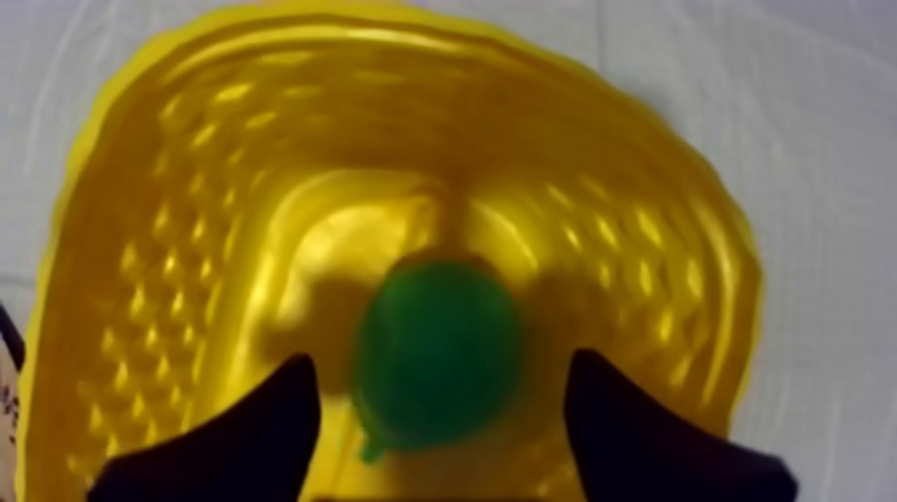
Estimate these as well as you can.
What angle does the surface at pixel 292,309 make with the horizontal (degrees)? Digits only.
4
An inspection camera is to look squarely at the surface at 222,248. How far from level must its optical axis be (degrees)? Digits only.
19
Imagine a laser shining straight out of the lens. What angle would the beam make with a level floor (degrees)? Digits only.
87
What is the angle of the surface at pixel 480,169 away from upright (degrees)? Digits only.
17
